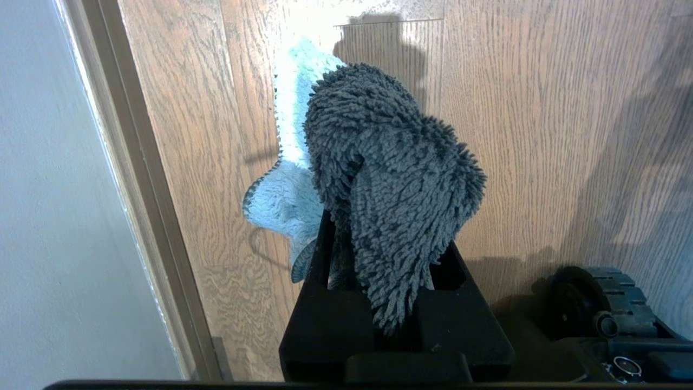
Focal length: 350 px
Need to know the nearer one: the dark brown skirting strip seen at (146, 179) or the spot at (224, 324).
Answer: dark brown skirting strip seen at (146, 179)
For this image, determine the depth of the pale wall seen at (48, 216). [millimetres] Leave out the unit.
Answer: 319
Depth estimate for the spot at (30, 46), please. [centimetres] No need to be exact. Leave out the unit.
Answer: 30
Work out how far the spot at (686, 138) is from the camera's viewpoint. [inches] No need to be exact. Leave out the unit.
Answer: 18
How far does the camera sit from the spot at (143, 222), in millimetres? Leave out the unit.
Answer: 442
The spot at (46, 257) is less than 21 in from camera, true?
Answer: Yep.
